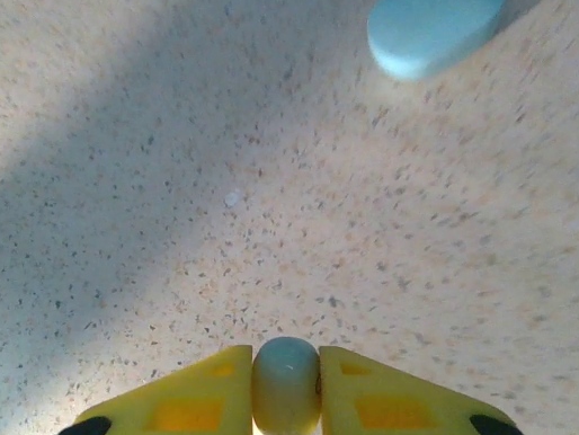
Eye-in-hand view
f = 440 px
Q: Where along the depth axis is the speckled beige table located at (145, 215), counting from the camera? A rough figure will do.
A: 24 cm
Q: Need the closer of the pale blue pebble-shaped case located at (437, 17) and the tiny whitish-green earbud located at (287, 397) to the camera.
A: the tiny whitish-green earbud
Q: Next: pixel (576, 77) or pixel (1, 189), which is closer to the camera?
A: pixel (576, 77)
